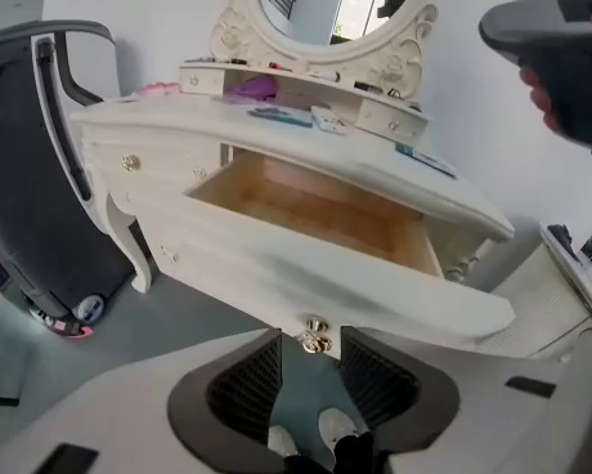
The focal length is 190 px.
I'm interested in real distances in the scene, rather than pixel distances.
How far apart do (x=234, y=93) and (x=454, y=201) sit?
0.56 metres

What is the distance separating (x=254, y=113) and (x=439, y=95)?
1.780 ft

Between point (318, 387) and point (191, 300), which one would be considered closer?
point (318, 387)

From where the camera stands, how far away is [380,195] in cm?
22.3

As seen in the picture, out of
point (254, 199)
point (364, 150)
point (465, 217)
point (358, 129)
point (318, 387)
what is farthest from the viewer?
point (318, 387)

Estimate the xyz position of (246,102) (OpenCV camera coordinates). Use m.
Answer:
(-0.121, -0.314, 0.400)

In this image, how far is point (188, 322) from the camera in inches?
28.53

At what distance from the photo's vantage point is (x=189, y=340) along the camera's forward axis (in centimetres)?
67.4

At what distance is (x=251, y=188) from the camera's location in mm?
360

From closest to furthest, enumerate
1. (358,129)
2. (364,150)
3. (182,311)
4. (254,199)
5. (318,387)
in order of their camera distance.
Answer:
(364,150)
(254,199)
(358,129)
(318,387)
(182,311)

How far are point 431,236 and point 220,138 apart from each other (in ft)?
1.16

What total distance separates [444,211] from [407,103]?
354mm

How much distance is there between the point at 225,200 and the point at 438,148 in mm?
643

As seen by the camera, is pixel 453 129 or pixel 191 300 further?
pixel 191 300

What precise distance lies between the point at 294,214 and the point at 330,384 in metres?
0.71

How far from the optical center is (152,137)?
0.28 m

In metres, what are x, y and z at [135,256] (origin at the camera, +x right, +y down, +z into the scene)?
(-0.610, 0.074, 0.635)

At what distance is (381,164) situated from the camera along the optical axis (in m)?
0.23

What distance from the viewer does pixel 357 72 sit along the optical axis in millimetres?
424

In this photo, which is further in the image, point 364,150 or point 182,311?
point 182,311

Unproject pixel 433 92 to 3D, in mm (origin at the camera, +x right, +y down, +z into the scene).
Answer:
(392, -432, 410)

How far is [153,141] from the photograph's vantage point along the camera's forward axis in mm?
281

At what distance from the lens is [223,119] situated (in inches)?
10.32
